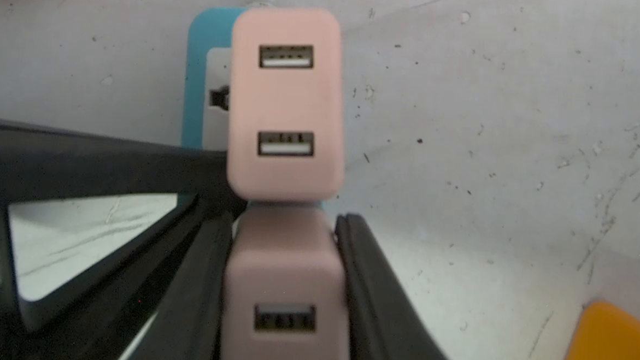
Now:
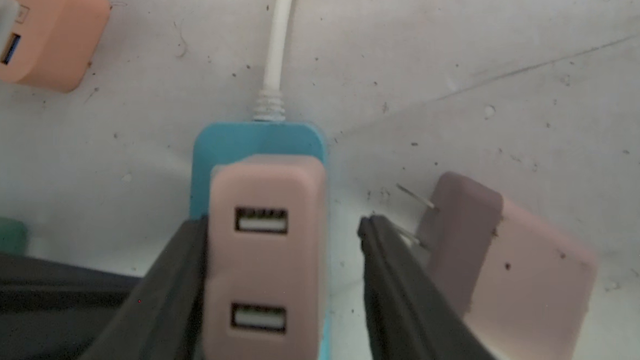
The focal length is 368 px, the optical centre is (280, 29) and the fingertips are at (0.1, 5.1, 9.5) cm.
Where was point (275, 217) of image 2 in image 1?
[298, 56]
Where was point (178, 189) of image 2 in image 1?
[166, 91]
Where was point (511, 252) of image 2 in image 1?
[479, 139]
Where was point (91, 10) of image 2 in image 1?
out of view
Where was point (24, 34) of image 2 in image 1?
out of view
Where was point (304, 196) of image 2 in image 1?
[329, 34]
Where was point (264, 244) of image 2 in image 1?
[290, 77]
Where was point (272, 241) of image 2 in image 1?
[298, 74]
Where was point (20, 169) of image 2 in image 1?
out of view
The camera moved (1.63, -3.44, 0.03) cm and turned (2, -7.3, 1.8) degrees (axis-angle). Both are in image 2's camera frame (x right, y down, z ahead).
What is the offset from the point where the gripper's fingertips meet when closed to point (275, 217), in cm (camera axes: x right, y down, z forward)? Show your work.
Same point in image 1: (298, 56)
Lens distortion: small
Without the rotation = (298, 56) rotated by (-2, 7.3, -1.8) degrees = (347, 68)
Shift in y = 68 - 217 = -149 px
Pixels from centre = 68 - 29 = 39 px
Depth = (focal length × move down - pixels from centre × move ahead) / shift = (368 × (-3.44) - 39 × 0.03) / (-149) = (-1265.92 - 1.17) / (-149) = -1267.09 / (-149) = 8.5 cm
Right of the camera ≈ -0.1 cm
Down from the camera ≈ 4.1 cm
Offset = (right, down, depth) - fingertips = (-0.1, 4.1, 8.5) - (0.1, 5.1, 9.5) = (-0.2, -1.0, -1.0) cm
Would closing now pinch that exact spot? maybe
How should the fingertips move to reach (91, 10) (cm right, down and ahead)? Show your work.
Same point in image 1: out of view, so can't triangulate
Depth ≈ 17.5 cm
Right of the camera = (x - centre x) × depth / focal length = (91 - 280) × 17.5 / 368 = -9.0 cm
Down from the camera = (y - centre y) × depth / focal length = (10 - 29) × 17.5 / 368 = -0.9 cm
Offset = (right, down, depth) - fingertips = (-9.0, -0.9, 17.5) - (0.1, 5.1, 9.5) = (-9.1, -6.0, 8.0) cm
Would closing now pinch that exact spot? no
